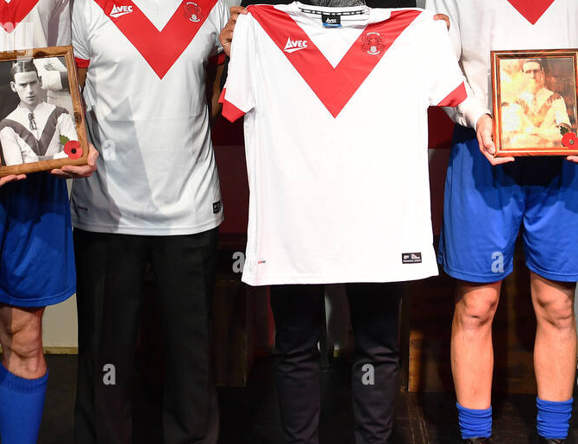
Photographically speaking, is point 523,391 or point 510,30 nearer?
point 510,30

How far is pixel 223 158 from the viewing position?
4.69 metres

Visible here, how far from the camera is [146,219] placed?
2854mm

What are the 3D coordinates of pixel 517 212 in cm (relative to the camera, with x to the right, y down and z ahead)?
(76, -3, 296)

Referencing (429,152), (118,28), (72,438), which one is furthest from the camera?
(429,152)

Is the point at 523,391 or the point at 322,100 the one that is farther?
the point at 523,391

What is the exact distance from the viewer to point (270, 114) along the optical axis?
2.83 meters

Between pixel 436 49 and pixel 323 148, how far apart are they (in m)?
0.48

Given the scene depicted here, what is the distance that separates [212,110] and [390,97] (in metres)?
0.59

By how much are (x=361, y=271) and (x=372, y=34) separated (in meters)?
0.75

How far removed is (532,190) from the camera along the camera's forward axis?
9.60ft

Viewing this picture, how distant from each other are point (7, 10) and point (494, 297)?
1779 millimetres

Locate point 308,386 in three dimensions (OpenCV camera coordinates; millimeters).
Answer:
(66, 539, 3005)

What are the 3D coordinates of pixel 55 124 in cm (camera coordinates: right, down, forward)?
(-66, -28, 265)

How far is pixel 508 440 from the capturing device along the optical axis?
378 centimetres

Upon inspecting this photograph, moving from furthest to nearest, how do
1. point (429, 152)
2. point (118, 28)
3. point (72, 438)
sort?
point (429, 152), point (72, 438), point (118, 28)

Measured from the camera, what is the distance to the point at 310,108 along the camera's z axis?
2811 millimetres

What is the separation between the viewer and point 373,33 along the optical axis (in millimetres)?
2838

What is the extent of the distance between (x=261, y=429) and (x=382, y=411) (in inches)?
38.8

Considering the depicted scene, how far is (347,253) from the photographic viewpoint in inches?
111

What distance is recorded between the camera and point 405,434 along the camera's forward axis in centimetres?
378

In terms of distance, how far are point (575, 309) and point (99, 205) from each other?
2931 mm

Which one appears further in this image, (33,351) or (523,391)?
(523,391)
